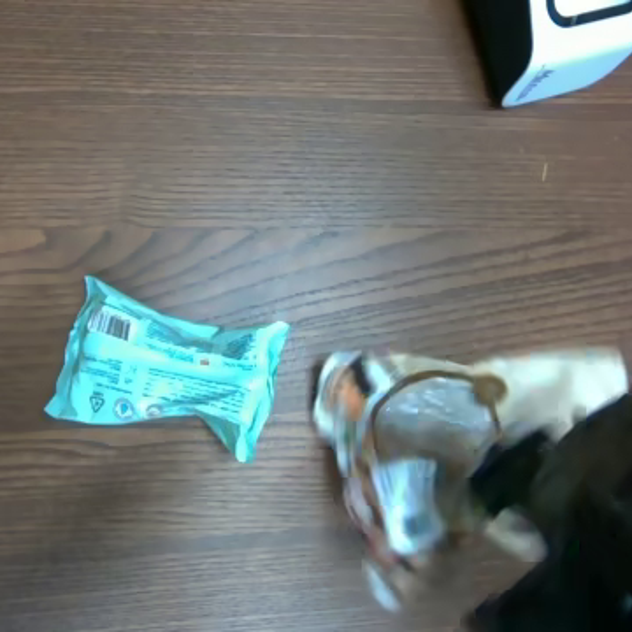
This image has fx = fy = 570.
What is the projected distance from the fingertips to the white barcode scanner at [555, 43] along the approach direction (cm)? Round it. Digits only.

32

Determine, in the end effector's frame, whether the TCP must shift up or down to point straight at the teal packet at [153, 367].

down

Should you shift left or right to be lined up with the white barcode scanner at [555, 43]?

right

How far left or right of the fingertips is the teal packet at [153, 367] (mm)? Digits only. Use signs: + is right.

-55

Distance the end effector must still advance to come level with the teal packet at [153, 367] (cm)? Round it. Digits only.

21

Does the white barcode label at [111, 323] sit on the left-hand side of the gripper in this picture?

yes

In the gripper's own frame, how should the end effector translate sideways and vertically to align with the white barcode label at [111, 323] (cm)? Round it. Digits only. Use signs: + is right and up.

(-8, -7)

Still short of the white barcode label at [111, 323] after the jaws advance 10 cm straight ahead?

yes

